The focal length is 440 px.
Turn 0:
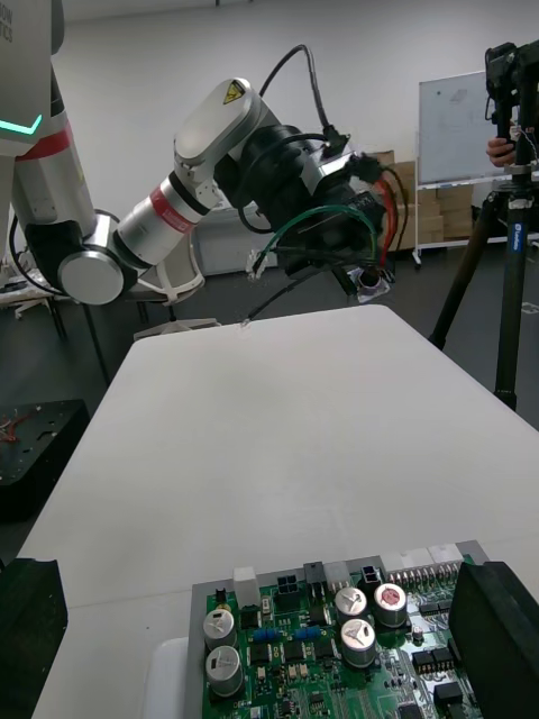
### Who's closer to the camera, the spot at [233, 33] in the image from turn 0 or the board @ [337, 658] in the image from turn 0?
board @ [337, 658] in the image from turn 0

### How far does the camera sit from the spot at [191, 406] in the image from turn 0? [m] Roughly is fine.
0.8

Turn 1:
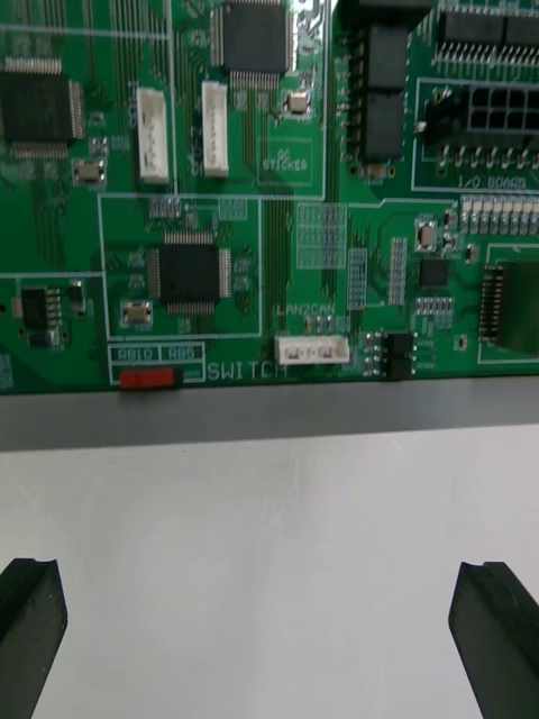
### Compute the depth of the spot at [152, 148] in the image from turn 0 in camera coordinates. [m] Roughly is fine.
5.0

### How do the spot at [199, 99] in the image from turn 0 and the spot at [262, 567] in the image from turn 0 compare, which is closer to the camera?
spot at [262, 567] in the image from turn 0

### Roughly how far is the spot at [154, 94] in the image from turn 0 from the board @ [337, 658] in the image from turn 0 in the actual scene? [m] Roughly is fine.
5.6

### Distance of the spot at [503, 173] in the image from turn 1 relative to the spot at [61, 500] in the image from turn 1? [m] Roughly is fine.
0.2

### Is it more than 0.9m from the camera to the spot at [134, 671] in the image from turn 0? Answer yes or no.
no

